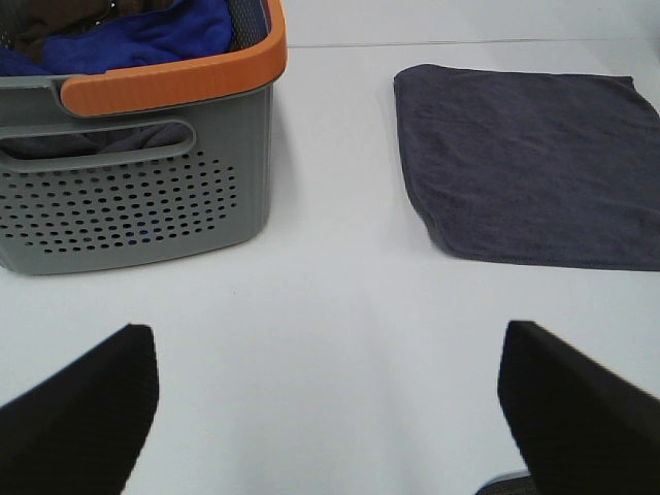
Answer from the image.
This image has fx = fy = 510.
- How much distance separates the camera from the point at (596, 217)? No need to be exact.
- 53 cm
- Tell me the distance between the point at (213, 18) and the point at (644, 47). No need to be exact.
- 66 cm
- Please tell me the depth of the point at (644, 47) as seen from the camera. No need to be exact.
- 79 cm
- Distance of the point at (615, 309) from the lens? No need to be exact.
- 45 cm
